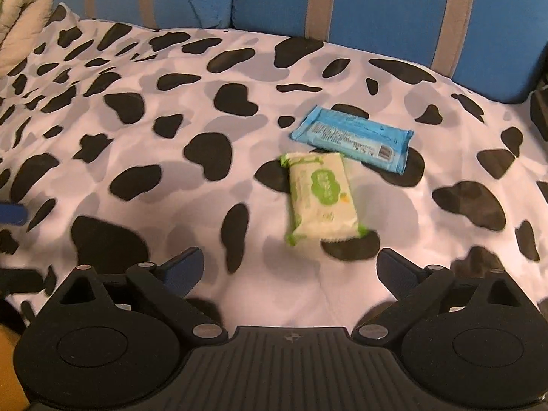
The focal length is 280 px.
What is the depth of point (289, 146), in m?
0.308
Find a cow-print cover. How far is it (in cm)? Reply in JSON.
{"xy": [139, 144], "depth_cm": 30.3}
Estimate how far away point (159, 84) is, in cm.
38.0
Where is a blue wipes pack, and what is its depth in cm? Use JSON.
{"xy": [380, 146], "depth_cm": 29.1}
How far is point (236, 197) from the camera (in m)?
0.262
